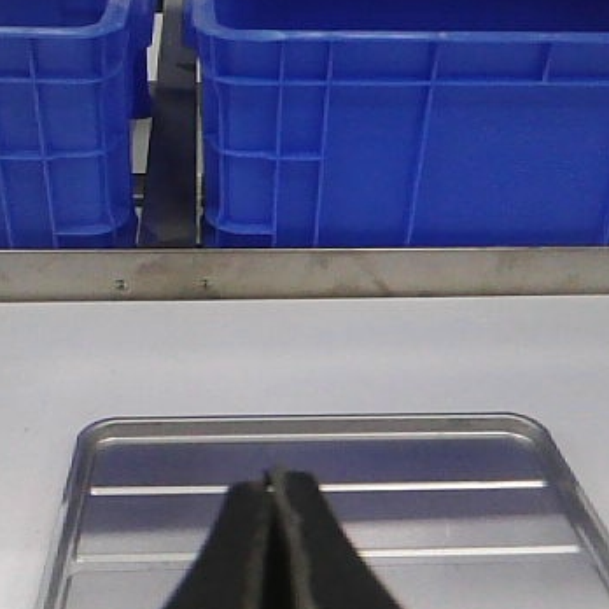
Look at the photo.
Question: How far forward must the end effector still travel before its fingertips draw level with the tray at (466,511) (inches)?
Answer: 9.4 in

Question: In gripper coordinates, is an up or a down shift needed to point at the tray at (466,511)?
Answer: Down

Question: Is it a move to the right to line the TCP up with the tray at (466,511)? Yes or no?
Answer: Yes

